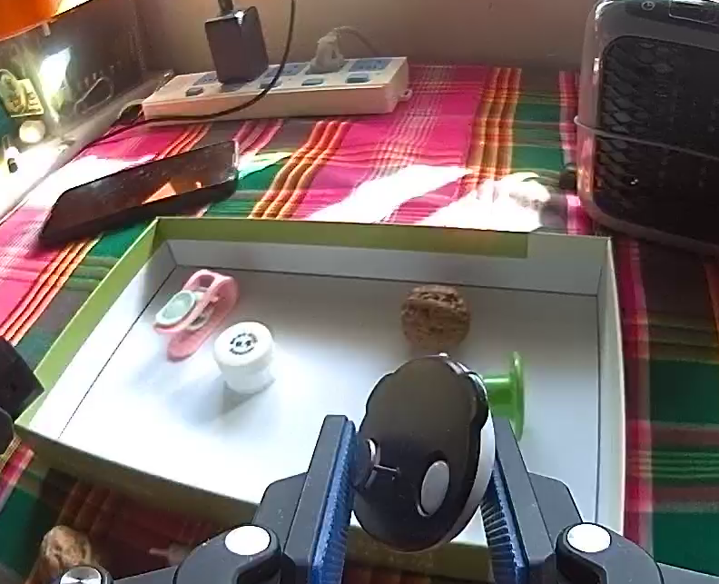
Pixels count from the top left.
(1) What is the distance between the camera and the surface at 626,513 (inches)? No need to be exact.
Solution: 7 inches, roughly.
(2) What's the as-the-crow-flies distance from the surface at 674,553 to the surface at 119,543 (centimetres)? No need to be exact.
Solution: About 21 centimetres, straight-line.
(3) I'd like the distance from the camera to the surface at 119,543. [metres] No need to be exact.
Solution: Estimated at 0.20 metres.
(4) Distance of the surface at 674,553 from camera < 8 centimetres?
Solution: No.
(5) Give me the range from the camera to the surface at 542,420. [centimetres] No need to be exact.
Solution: Somewhere near 21 centimetres.
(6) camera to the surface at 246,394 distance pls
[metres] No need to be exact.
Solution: Estimated at 0.24 metres.
